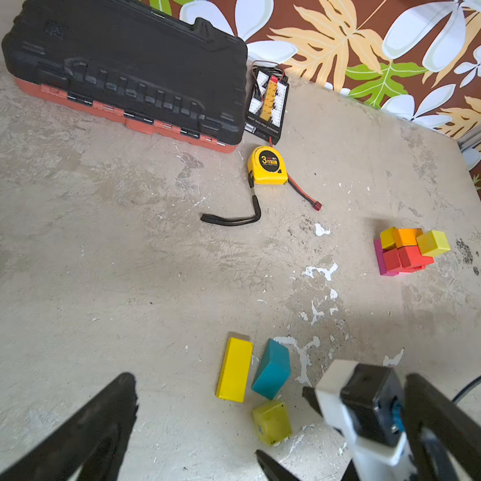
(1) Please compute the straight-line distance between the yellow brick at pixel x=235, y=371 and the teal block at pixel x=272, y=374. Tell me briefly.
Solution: It's about 0.043 metres.
